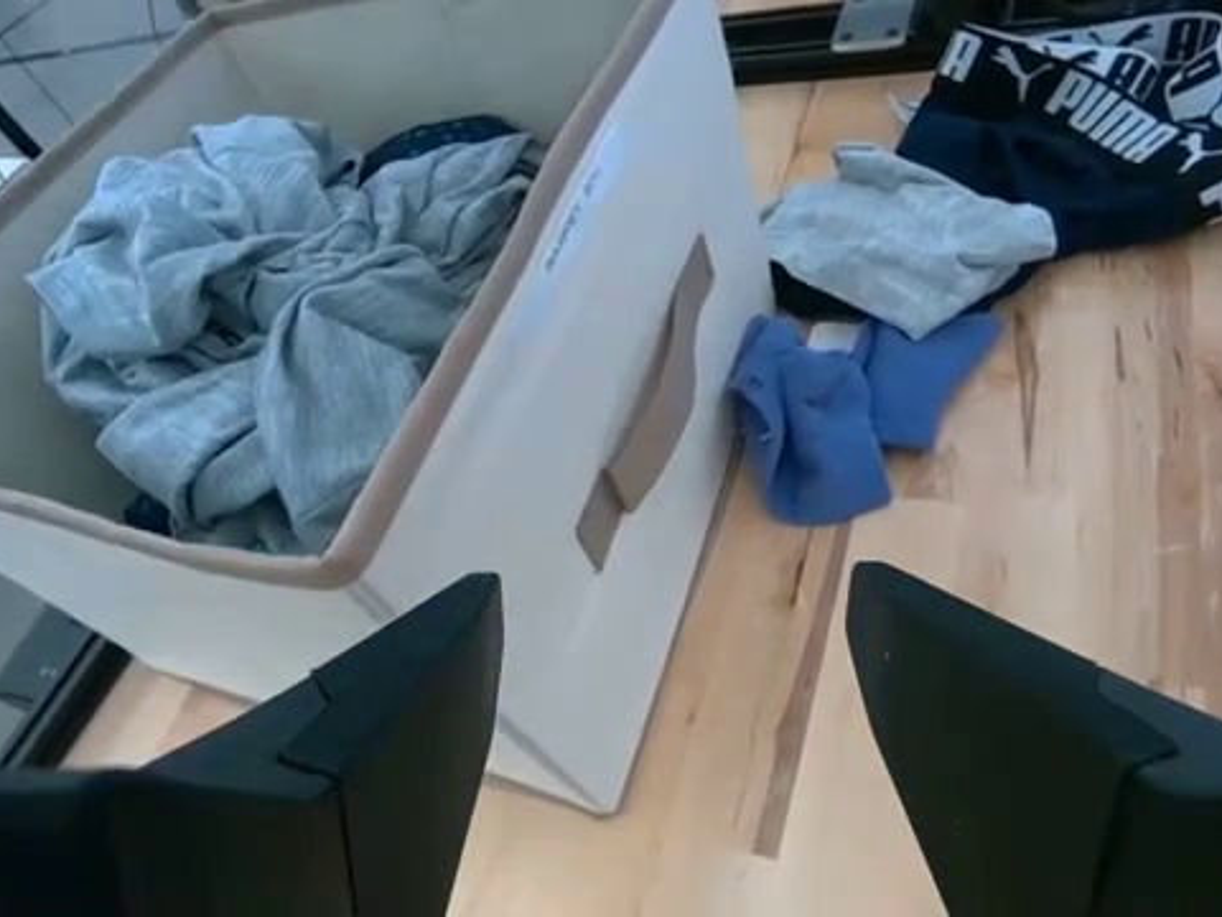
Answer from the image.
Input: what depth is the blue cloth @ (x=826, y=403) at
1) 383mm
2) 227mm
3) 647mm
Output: 1)
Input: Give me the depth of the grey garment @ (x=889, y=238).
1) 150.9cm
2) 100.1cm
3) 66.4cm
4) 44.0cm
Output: 4)
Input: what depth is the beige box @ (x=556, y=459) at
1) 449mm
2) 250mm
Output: 2)
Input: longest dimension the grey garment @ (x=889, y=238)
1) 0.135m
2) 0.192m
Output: 1)
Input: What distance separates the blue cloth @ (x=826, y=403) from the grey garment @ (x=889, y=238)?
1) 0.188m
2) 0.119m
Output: 2)
